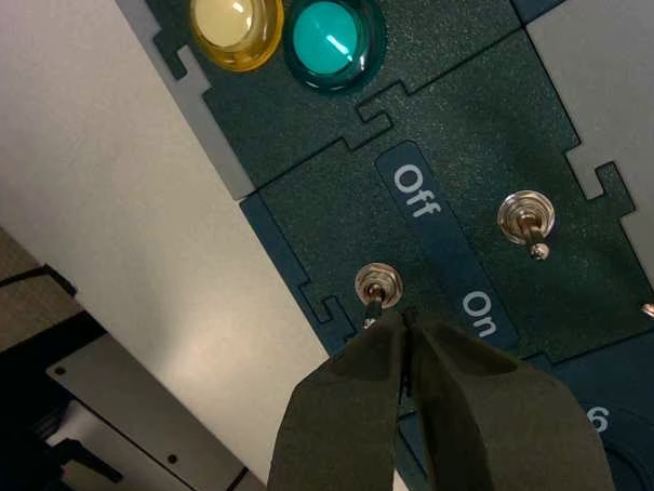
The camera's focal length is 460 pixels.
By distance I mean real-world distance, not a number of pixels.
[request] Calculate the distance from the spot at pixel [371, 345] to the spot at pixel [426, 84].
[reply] 3.2in.
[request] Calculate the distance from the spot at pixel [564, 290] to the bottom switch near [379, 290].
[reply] 2.4in.
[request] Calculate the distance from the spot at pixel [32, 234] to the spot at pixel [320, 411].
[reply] 12.8in.
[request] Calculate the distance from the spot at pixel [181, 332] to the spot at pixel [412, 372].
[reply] 8.8in.
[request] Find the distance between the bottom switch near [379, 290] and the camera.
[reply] 6.2in.
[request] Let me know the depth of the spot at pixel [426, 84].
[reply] 5.4in.
